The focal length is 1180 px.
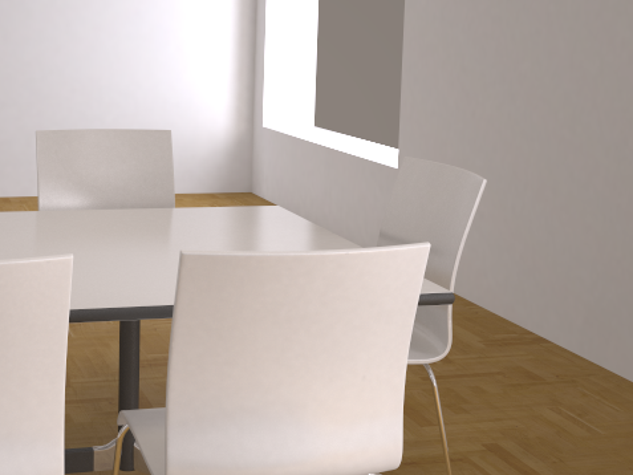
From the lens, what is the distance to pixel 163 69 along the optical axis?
8.45 metres

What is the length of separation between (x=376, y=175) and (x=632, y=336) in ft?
7.86

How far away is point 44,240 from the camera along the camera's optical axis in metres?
3.09

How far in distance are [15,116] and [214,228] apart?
517 centimetres

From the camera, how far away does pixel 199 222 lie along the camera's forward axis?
3462 millimetres

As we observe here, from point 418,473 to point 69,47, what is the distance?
543 centimetres

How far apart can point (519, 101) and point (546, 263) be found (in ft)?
2.37

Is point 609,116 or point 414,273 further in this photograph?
point 609,116

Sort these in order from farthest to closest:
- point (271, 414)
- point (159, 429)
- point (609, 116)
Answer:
1. point (609, 116)
2. point (159, 429)
3. point (271, 414)

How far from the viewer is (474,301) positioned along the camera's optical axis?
18.7ft

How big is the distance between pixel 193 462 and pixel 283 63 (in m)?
6.57

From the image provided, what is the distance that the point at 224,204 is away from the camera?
27.0 feet

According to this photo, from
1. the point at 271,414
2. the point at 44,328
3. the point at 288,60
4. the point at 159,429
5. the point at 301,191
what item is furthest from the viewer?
the point at 288,60

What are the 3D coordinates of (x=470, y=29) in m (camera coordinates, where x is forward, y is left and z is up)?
(5.62, -0.73, 0.99)

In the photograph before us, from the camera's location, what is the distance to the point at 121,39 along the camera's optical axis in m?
8.29

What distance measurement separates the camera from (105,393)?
4.13 meters

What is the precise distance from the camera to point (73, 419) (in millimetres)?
3852

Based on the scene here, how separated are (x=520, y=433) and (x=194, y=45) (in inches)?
205

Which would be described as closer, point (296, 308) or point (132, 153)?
point (296, 308)

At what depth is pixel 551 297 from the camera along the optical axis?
5.08 metres

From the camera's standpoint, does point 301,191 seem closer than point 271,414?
No

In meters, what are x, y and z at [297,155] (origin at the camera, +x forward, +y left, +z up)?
(7.89, 0.13, 0.55)

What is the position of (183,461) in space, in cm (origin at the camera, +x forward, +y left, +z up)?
(218, 24, -41)
